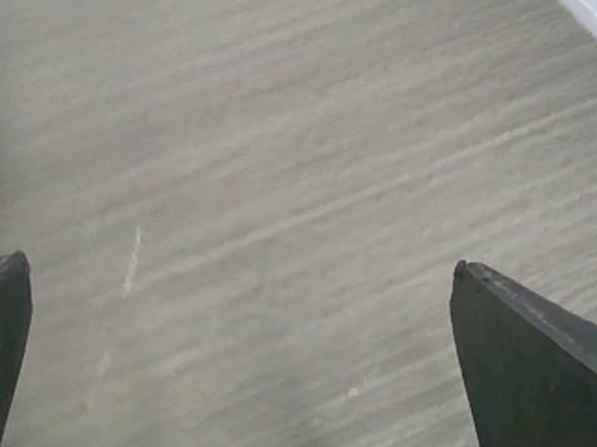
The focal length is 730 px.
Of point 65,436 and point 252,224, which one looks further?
point 252,224

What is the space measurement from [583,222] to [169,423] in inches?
6.91

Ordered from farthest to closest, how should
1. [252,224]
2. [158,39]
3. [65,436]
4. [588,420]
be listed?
1. [158,39]
2. [252,224]
3. [65,436]
4. [588,420]

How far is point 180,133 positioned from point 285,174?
0.168 ft

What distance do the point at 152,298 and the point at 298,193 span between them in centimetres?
7.3

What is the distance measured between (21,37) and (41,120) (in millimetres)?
59

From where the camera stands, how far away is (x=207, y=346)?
25.9 centimetres

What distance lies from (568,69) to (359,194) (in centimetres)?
12.2

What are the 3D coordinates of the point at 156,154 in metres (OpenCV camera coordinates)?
(-0.061, -0.030, 0.306)

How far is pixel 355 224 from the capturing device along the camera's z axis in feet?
0.946

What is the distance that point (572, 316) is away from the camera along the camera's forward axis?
0.114m

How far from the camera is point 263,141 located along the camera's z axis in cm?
31.0

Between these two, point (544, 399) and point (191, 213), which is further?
point (191, 213)

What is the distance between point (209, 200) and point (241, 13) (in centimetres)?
11.4

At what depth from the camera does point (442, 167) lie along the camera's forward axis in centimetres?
30.4

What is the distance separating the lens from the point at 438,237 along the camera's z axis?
0.286 metres

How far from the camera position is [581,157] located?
308mm

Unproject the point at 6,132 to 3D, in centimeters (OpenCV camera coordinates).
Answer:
(-13.0, -4.1, 31.2)

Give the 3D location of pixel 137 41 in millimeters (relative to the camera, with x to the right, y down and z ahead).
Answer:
(-79, -89, 345)

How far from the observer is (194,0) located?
36.1cm

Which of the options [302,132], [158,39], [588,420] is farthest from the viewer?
[158,39]

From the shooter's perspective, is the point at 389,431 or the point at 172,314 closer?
the point at 389,431

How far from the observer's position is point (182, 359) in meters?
0.256
